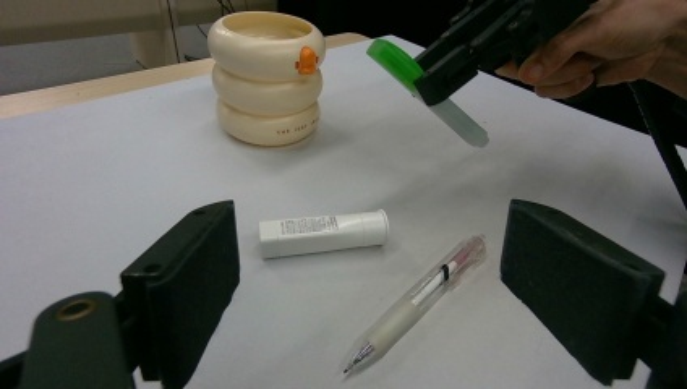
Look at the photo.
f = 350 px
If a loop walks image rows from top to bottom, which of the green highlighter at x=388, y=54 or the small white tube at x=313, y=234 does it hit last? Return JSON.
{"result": "the small white tube"}

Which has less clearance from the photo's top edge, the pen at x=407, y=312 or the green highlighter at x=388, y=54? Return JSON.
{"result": "the green highlighter"}

